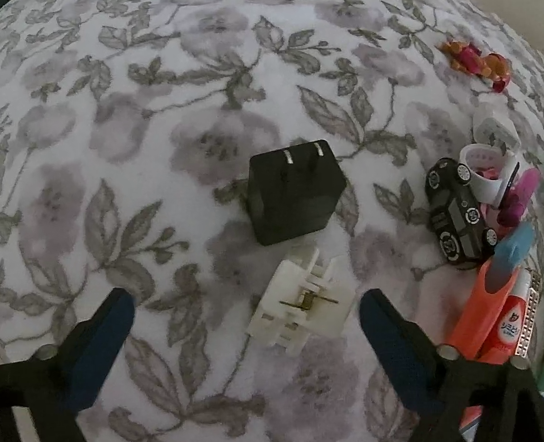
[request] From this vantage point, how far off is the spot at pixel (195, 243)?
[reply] 0.160 meters.
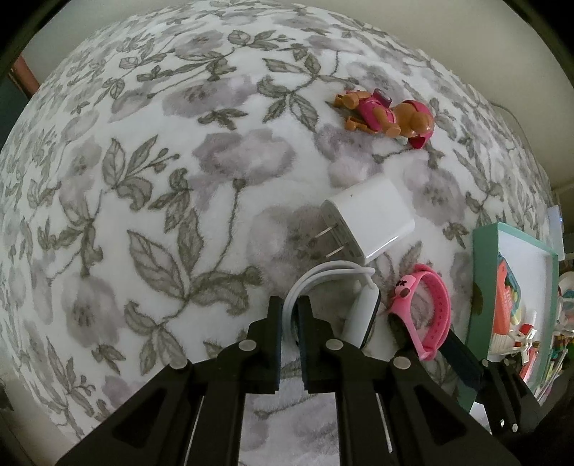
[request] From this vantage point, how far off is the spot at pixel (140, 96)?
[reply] 0.139 meters.
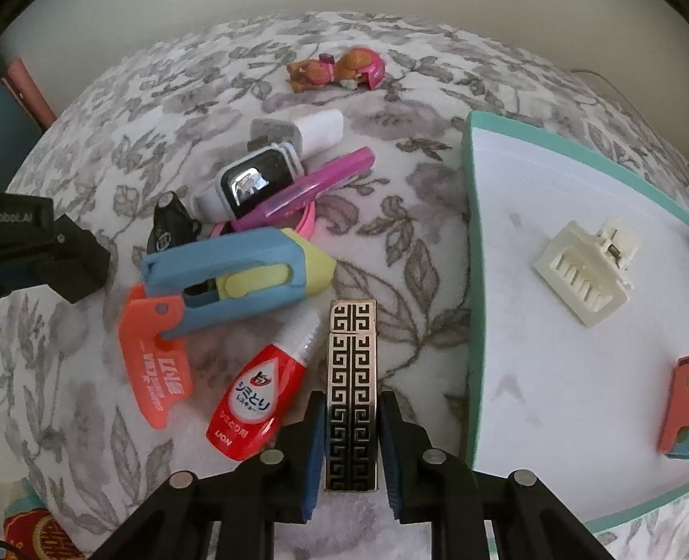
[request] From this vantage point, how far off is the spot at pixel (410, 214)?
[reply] 0.164 meters.
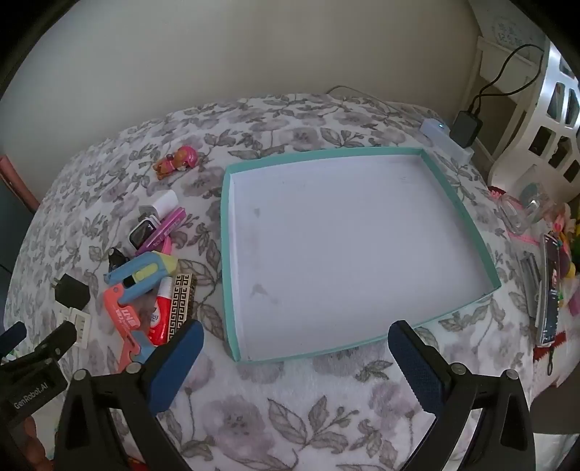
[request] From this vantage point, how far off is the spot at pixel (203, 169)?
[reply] 0.311 meters.
